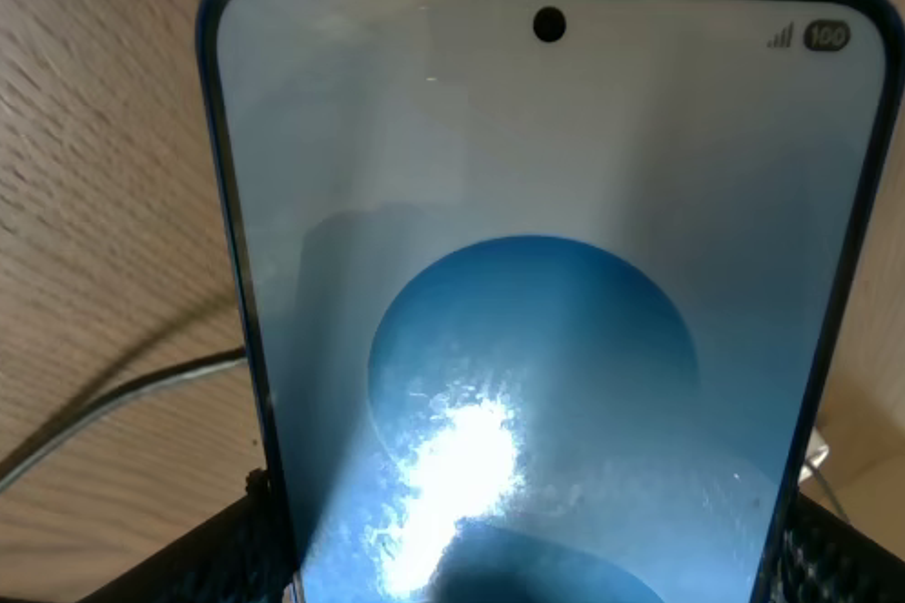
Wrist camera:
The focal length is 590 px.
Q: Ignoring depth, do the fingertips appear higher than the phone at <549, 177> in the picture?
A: No.
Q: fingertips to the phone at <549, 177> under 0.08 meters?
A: Yes.
